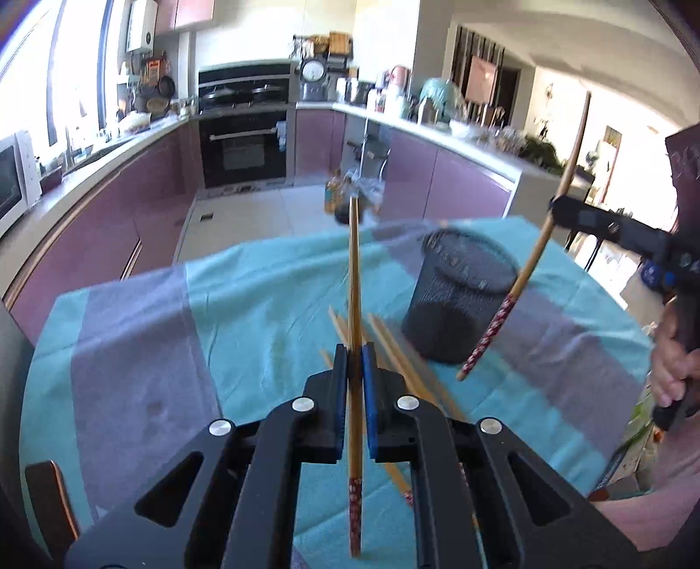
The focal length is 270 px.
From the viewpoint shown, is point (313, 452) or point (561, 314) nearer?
point (313, 452)

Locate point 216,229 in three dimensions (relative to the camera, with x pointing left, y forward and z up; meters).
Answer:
(0.959, 1.701, 0.380)

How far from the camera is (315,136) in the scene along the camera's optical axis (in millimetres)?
2071

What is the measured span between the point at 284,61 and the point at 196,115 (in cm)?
96.6

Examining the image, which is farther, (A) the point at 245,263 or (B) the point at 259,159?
(B) the point at 259,159

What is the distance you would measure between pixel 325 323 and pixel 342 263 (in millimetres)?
93

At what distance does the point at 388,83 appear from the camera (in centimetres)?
150.3

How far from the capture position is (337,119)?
1.975 meters

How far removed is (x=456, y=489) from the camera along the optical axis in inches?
1.69

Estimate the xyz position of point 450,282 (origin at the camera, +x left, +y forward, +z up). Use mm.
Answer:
(-72, 190, 0)

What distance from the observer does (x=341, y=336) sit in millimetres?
257

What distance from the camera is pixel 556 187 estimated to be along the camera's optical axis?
0.693 m

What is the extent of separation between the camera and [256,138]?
6.220 feet

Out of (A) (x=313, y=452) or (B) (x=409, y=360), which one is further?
(B) (x=409, y=360)

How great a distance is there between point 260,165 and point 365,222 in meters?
1.089

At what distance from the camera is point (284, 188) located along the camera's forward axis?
2278 mm

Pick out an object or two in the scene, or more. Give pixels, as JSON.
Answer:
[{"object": "bamboo chopstick", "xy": [354, 272]}, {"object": "black mesh cup", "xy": [460, 301]}]

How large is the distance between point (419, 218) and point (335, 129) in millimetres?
1388
